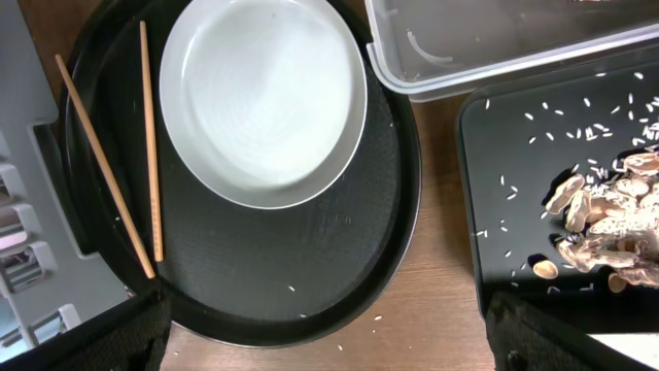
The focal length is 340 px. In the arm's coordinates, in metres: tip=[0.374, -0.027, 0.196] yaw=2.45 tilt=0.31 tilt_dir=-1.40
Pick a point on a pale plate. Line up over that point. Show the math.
Pale plate: pixel (264, 76)
Where the gripper would land: (384, 174)
Offset right in the picture: about -0.107 m
Offset up in the picture: about 0.081 m
Picture right, in the arm's axes = (cos(yaw), sin(yaw)) = (cos(2.45), sin(2.45)) = (-0.770, 0.638)
Picture up, in the arm's axes = (-sin(yaw), cos(yaw)) = (-0.638, -0.770)
Move = offset right * picture right + offset up * picture up = -0.107 * (-0.770, 0.638) + 0.081 * (-0.638, -0.770) = (0.031, -0.131) m
Goal = tip + move = (0.374, -0.027) + (0.031, -0.131) = (0.405, -0.158) m
Distance to move = sqrt(0.031^2 + (-0.131)^2) = 0.135 m
Lined up before the move (within 0.02 m)? 0.135 >= 0.02, so no
